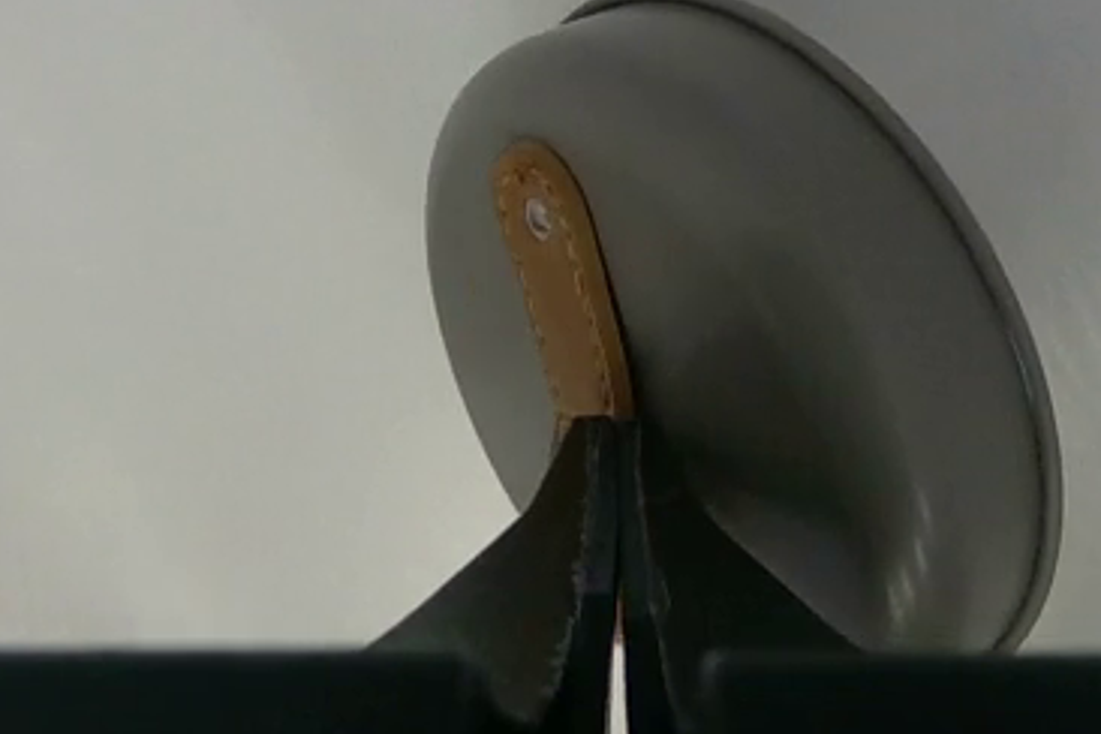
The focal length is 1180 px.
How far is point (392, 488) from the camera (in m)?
0.29
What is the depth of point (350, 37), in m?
0.26
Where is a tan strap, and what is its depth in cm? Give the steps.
Pixel: (542, 203)
Opposite edges: (521, 142), (603, 412)
Size in pixels = √((603 - 521)² + (412 - 142)²) = 282 px
Physical size ≈ 3.4 cm
Distance = focal length × physical size / size in pixels = 1180 × 3.4 / 282 = 14.2 cm
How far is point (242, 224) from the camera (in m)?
0.28
